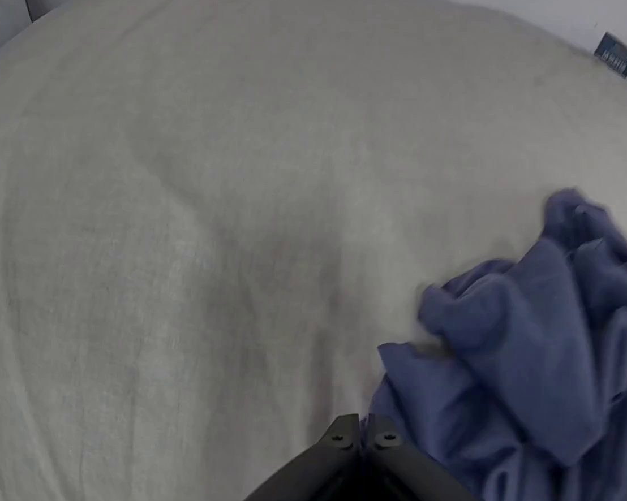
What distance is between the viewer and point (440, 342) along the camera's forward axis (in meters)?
0.178

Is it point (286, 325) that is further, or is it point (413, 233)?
point (413, 233)

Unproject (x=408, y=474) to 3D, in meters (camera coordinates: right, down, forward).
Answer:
(0.022, 0.055, 0.064)

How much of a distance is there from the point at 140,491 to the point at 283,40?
1.487 ft

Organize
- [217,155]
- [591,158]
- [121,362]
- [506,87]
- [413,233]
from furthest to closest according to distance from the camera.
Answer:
1. [506,87]
2. [591,158]
3. [217,155]
4. [413,233]
5. [121,362]

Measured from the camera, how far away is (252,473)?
14.1 centimetres

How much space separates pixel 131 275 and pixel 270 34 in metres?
0.346

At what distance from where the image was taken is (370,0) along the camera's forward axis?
1.623ft

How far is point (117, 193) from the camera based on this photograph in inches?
8.61

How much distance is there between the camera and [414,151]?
0.259m

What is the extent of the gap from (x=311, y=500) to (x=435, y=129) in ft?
0.997

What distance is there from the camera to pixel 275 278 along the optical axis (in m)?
0.194

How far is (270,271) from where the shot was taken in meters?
0.197

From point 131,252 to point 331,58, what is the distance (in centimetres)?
29.4

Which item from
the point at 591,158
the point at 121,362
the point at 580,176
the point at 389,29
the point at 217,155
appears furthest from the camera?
the point at 389,29

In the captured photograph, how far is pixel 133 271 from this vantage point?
0.626ft

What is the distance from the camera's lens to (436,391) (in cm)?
14.2

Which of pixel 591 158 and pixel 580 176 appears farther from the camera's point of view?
pixel 591 158

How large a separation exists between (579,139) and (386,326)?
396 millimetres

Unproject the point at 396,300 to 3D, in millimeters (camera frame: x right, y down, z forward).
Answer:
(51, 31, 192)

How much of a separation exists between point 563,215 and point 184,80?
39.2 cm

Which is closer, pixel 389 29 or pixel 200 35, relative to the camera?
pixel 200 35

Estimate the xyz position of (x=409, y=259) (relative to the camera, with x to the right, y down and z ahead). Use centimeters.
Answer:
(6.4, 0.5, 20.6)
